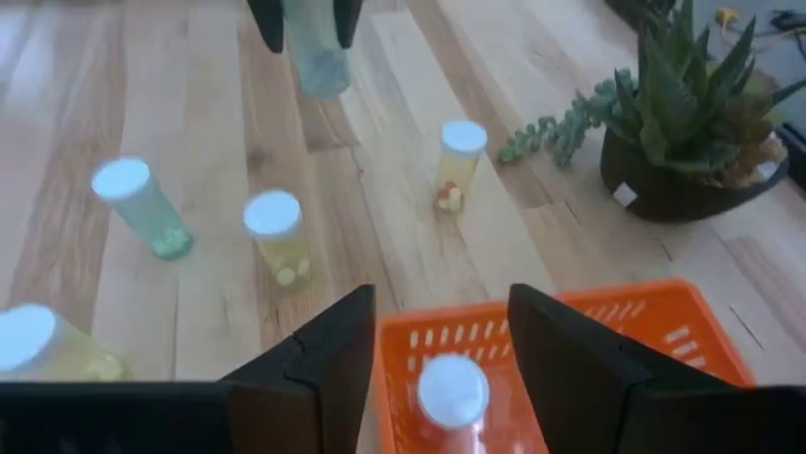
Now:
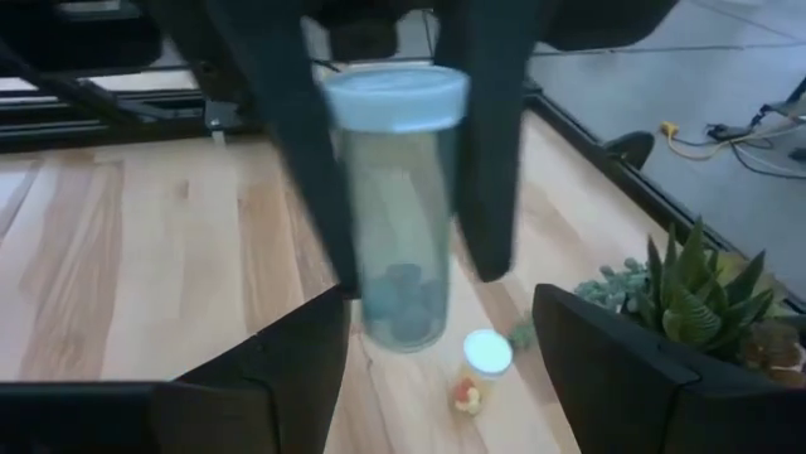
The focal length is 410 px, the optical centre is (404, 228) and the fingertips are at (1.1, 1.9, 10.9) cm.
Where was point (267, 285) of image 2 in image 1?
[265, 111]
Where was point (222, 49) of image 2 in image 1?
out of view
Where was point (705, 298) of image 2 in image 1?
[684, 71]
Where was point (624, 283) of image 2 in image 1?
[612, 88]
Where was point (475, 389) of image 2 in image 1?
[456, 188]
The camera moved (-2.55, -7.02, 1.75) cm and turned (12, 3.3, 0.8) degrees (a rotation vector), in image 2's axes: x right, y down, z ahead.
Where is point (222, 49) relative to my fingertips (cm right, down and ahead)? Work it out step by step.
Match in image 1: out of view, so can't triangulate
Depth by eye: about 9.5 cm
Right of the camera = (x - centre x) * depth / focal length = (222 - 404) * 9.5 / 410 = -4.2 cm
Down from the camera = (y - centre y) * depth / focal length = (49 - 228) * 9.5 / 410 = -4.1 cm
From the fingertips = (right, down, depth) - fingertips = (-4.2, -4.1, 9.5) - (1.1, 1.9, 10.9) = (-5.3, -6.0, -1.4) cm
Between the fingers? no
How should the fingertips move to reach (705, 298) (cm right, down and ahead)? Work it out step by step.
Match in image 1: (684, 71)
Lens distortion: small
Without the rotation = (684, 71) rotated by (-12, -3.3, -0.8) degrees = (635, 164)
Parallax in y = 164 - 298 = -134 px
Pixels from centre = 164 - 228 = -64 px
Depth = (focal length * move down - pixels from centre * move ahead) / parallax = (410 * (-7.02) - (-64) * 1.75) / (-134) = (-2878.2 - (-112)) / (-134) = -2766.2 / (-134) = 20.6 cm
Right of the camera: about 15.4 cm
Down from the camera: about 3.5 cm
From the fingertips = (right, down, depth) - fingertips = (15.4, 3.5, 20.6) - (1.1, 1.9, 10.9) = (14.3, 1.6, 9.7) cm
Between the fingers? no
